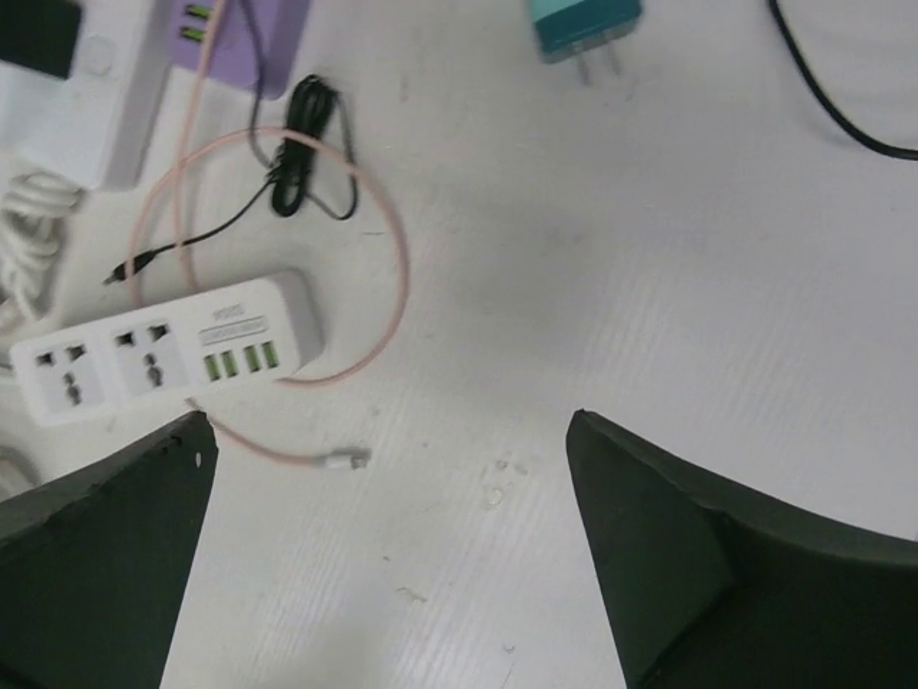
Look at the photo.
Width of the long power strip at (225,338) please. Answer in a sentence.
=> For the long power strip at (225,338), the width is 0.047 m.
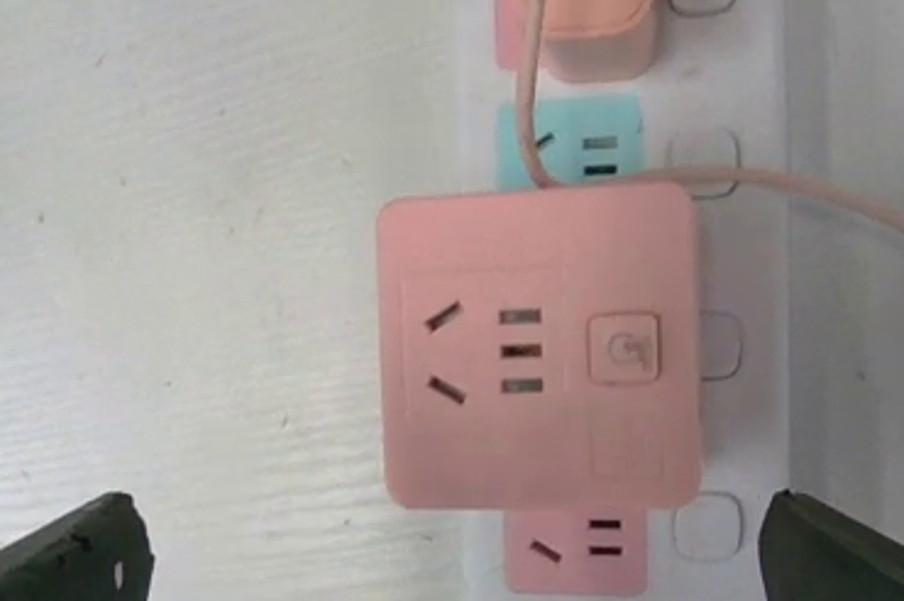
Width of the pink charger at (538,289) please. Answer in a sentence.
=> For the pink charger at (538,289), the width is 0.058 m.
